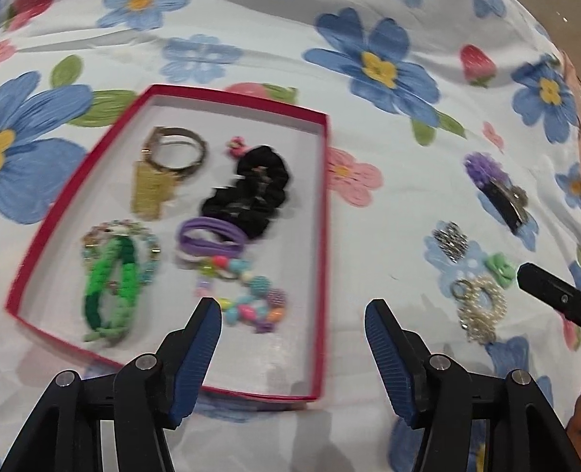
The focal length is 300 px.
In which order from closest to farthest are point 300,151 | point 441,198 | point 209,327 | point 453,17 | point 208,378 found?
point 209,327, point 208,378, point 300,151, point 441,198, point 453,17

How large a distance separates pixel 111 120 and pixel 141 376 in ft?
0.952

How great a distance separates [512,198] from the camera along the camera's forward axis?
35.3cm

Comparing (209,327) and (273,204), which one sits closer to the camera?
(209,327)

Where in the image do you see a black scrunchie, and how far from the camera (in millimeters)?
(249,191), 238 millimeters

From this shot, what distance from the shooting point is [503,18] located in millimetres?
416

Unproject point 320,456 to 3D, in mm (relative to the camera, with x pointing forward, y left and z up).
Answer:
(131, -16, -123)

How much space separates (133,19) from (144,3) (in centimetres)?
3.7

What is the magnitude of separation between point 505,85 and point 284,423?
0.804 meters

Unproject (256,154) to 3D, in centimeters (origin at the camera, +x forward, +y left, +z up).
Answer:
(24.1, 2.8, 6.8)

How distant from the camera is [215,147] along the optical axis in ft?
0.916

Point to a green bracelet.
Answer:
(112, 288)

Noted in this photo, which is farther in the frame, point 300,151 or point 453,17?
point 453,17

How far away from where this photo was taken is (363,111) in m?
0.366

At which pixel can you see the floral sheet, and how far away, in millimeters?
[402, 181], 321 millimeters

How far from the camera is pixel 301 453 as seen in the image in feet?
0.429

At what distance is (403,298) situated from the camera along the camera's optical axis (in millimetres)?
234

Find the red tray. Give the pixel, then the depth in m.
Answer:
(323, 249), 0.212 m

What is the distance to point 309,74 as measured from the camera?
376mm

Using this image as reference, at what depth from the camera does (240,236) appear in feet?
0.665

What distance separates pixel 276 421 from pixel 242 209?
152mm
